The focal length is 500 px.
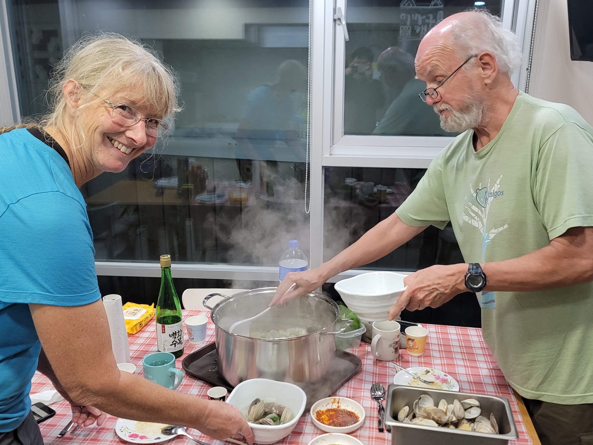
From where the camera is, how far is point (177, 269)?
10.1 feet

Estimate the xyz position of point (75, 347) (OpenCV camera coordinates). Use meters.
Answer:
(-0.40, 0.23, 0.91)

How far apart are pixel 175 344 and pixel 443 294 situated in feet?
2.84

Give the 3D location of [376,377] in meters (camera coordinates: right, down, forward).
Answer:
(0.24, 0.47, 1.49)

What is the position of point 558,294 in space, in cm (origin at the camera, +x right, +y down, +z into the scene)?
(71, 20, 134)

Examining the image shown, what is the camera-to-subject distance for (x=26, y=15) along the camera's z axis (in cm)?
312

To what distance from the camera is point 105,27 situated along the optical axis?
3.11 meters

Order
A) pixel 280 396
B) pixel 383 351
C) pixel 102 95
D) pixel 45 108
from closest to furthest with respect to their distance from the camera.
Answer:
pixel 102 95
pixel 280 396
pixel 383 351
pixel 45 108

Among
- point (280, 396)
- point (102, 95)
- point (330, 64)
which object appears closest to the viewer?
point (102, 95)

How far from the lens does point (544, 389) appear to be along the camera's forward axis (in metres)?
1.36

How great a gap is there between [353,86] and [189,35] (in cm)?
105

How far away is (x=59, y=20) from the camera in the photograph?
3.13 m

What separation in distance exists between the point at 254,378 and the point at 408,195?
76.1 inches

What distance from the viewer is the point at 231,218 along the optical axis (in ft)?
10.8

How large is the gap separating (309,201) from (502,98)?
1626 millimetres

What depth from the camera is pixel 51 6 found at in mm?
3109

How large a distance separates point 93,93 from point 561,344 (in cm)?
133

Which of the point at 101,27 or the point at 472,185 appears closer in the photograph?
the point at 472,185

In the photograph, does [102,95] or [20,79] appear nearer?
[102,95]

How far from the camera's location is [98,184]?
339 cm

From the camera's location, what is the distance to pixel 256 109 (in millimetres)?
3059

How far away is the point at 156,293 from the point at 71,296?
8.75 feet
